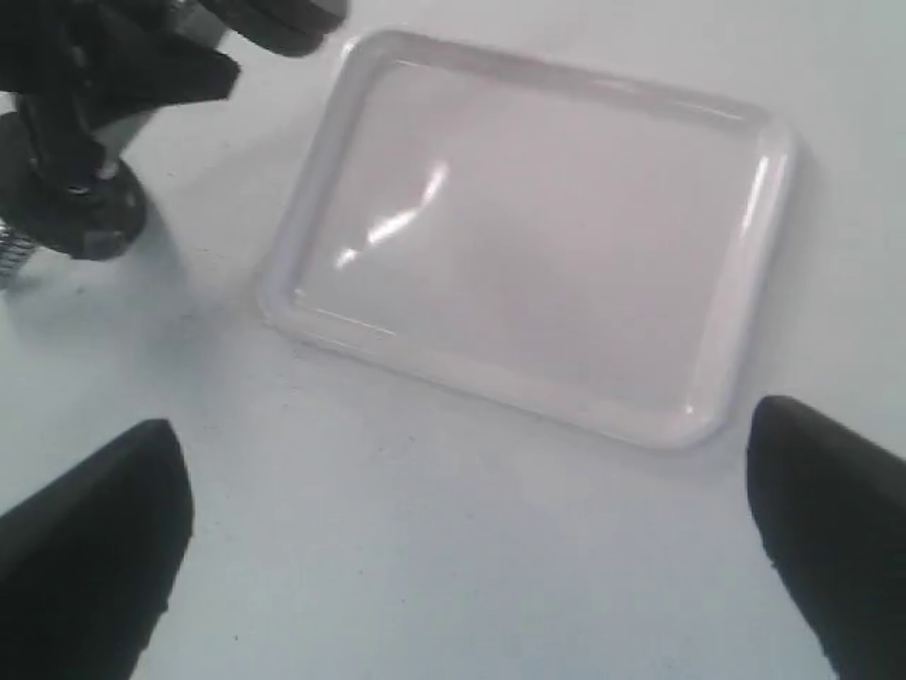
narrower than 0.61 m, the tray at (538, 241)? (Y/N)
Y.

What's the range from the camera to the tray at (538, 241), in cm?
38.9 cm.

